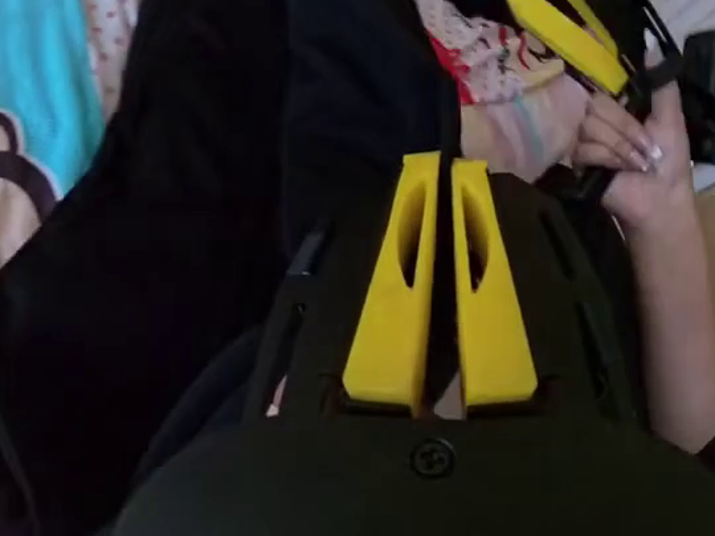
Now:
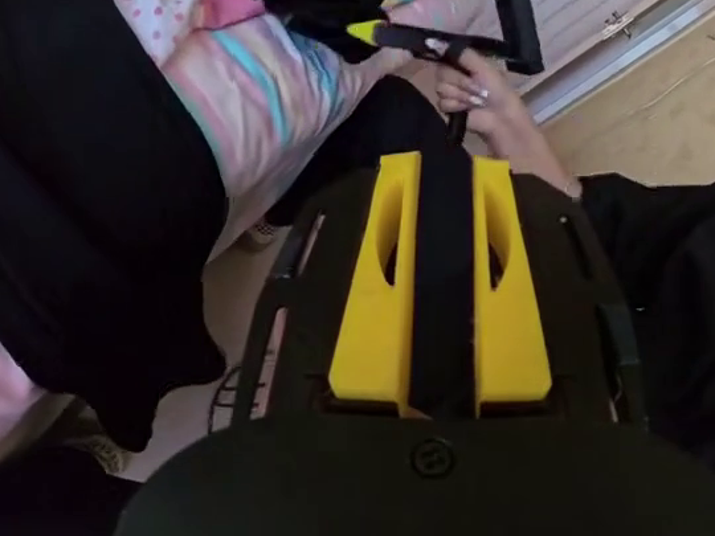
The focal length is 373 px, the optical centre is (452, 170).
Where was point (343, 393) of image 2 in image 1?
on the gripper
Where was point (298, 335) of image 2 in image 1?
on the gripper
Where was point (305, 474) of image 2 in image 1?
on the gripper
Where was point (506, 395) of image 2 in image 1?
on the gripper
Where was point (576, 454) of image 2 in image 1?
on the gripper
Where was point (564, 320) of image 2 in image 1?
on the gripper
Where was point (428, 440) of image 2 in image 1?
on the gripper
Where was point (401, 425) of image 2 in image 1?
on the gripper
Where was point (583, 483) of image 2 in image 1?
on the gripper
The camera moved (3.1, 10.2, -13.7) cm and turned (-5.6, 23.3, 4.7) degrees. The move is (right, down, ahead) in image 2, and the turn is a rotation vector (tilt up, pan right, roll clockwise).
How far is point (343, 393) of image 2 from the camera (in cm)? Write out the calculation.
In image 1: it moves with the camera, so can't triangulate
Depth by eye ≈ 6.0 cm
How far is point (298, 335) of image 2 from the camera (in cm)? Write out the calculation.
In image 1: it moves with the camera, so can't triangulate
Depth by eye ≈ 6.9 cm
